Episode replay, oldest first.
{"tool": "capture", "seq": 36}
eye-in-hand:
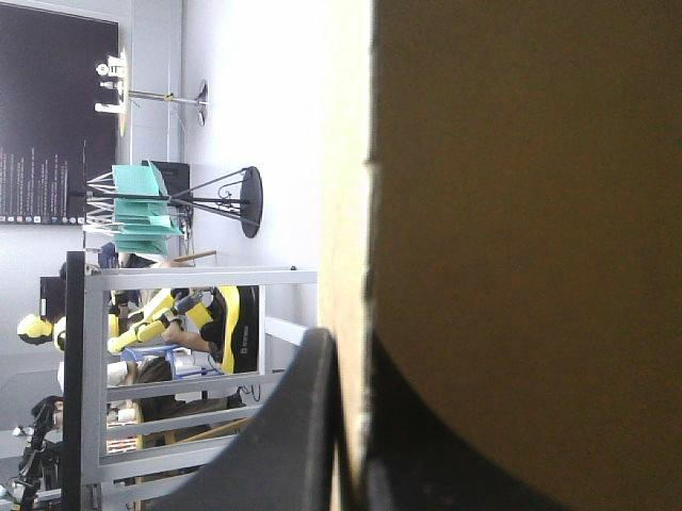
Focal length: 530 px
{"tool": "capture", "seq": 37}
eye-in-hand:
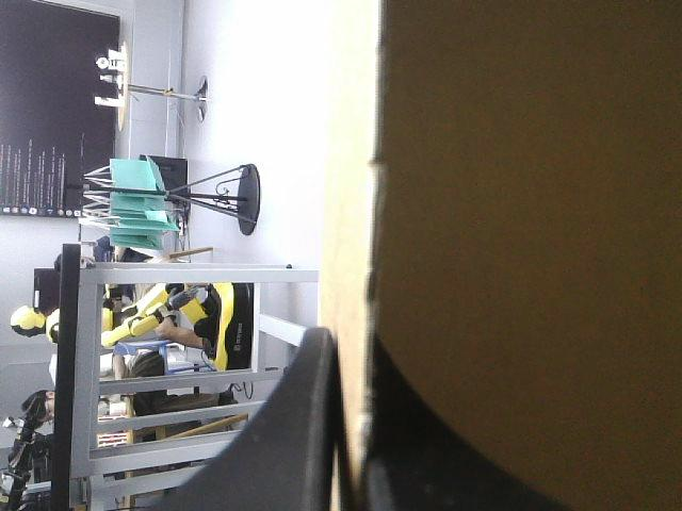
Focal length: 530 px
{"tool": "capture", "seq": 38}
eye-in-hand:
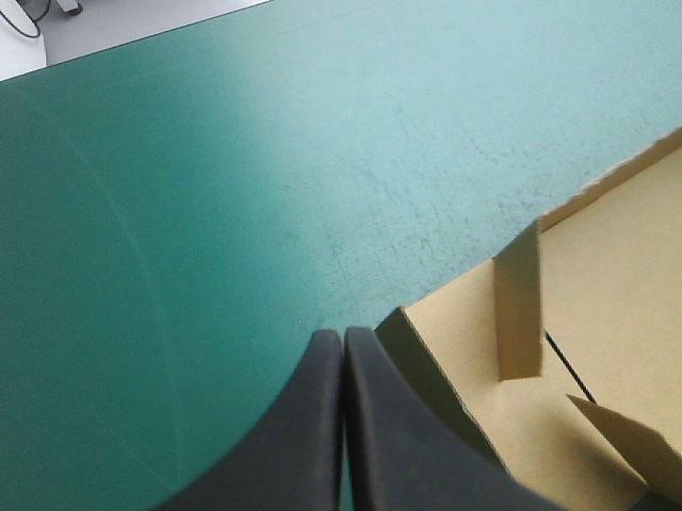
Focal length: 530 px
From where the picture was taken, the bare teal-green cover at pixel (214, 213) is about 0.46 m away.
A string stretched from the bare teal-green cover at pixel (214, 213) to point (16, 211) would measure 0.18 m.
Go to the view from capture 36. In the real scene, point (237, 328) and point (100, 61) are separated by 3.23 m, point to point.
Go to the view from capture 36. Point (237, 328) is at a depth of 3.36 m.
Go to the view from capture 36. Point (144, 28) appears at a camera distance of 5.44 m.
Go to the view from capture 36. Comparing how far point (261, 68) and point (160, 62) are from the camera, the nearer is point (261, 68).
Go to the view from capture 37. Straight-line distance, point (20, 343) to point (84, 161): 1.65 m.
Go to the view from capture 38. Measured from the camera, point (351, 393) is 0.10 m away.
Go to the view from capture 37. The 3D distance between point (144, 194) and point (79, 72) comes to 2.27 m.
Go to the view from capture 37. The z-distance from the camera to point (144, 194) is 3.39 m.
